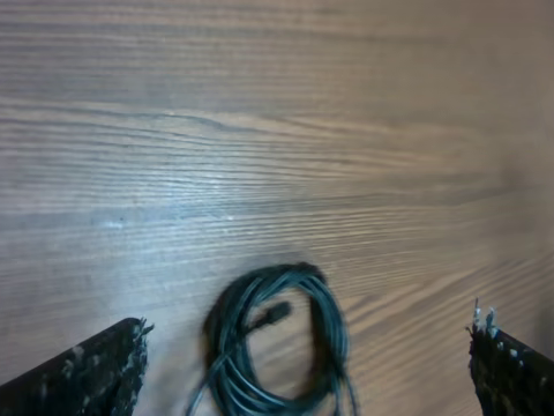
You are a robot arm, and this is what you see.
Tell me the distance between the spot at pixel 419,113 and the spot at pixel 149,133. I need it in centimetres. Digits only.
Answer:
28.4
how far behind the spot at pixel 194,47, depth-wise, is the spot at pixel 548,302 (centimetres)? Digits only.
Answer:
13.9
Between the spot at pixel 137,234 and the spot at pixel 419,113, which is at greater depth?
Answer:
spot at pixel 419,113
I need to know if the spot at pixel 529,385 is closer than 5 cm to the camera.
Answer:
no
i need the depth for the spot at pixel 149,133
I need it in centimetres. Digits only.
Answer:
27.6
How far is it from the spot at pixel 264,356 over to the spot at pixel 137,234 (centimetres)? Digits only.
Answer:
12.6
